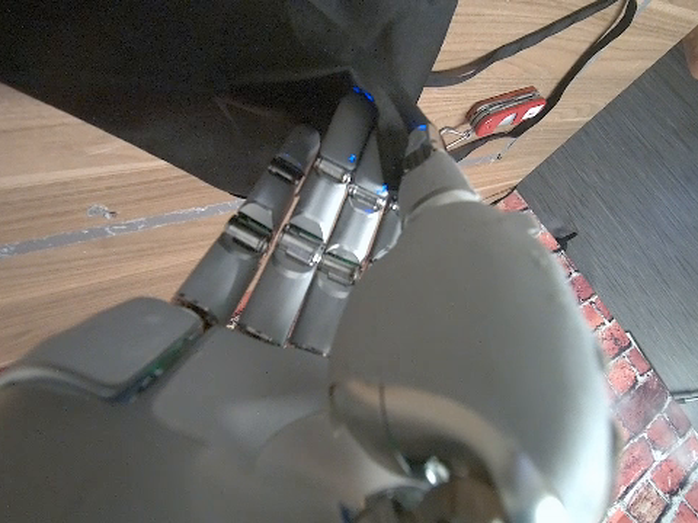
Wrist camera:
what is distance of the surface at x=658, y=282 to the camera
156 cm

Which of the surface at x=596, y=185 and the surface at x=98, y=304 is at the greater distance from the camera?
the surface at x=596, y=185

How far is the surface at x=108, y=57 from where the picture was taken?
17 cm

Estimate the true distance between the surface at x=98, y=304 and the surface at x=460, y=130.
53 cm

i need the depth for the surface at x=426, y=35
25 cm

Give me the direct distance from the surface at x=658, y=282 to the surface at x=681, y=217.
28 cm

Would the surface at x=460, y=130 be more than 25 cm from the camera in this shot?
yes

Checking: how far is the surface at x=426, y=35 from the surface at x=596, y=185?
187 cm

